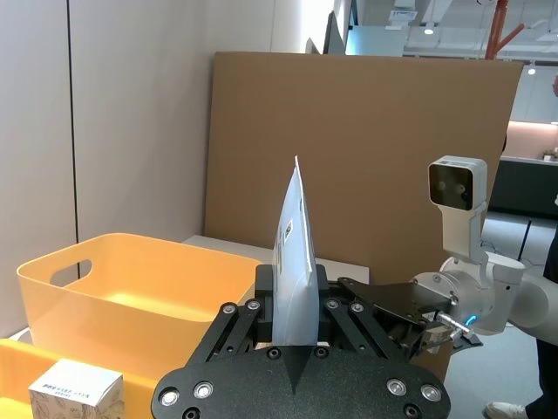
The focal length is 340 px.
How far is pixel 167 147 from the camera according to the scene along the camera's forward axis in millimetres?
792

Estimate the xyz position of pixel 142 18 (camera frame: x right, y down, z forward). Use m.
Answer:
(-0.255, -0.362, 0.640)

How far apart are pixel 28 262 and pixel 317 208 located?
2.065ft

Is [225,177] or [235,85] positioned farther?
[225,177]

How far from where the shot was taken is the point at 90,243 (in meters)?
0.56

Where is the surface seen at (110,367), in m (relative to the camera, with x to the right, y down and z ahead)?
(-0.208, 0.193, 0.421)

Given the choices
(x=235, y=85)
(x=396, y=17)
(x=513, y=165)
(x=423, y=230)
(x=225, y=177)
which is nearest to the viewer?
(x=423, y=230)

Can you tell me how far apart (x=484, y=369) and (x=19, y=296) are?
180.9 centimetres

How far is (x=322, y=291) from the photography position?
0.526 feet

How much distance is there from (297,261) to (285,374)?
4.9cm

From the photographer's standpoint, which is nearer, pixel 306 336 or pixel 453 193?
pixel 306 336

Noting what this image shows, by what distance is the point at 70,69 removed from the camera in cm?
51.3

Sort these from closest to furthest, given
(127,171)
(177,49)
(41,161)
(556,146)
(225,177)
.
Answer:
(41,161) → (127,171) → (177,49) → (225,177) → (556,146)

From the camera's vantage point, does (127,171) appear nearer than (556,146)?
Yes

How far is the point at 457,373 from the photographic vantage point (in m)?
1.51

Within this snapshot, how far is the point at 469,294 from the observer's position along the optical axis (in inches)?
12.92

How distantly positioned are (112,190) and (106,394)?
0.45 meters

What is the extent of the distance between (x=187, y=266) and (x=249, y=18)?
88.2 cm

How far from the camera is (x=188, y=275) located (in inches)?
23.27

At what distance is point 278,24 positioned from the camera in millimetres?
1377

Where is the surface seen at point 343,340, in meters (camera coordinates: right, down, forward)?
(0.027, 0.054, 0.143)

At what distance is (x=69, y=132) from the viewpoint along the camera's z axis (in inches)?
20.91
